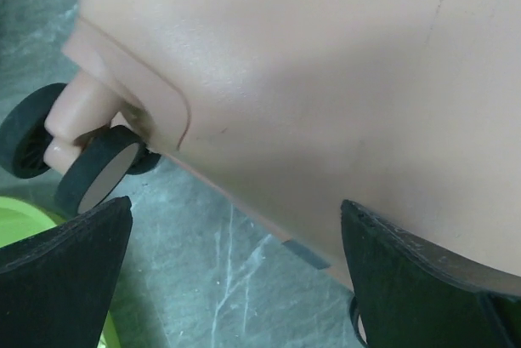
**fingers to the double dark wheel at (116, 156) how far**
6.7 centimeters

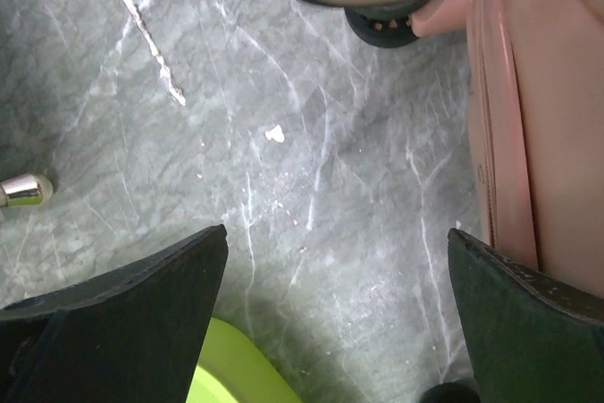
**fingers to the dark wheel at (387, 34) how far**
14.0 centimeters

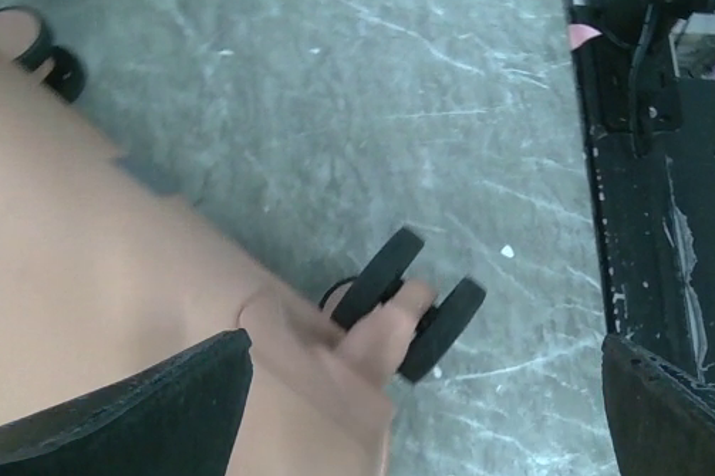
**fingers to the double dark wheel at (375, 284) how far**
10.7 centimeters

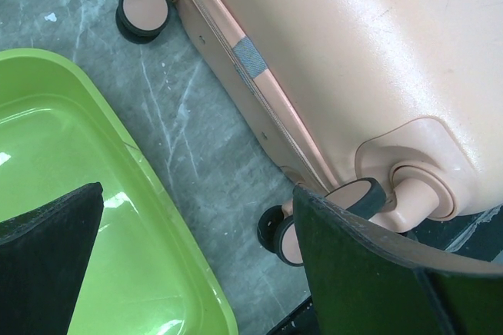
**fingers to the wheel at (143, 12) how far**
26.4 centimeters

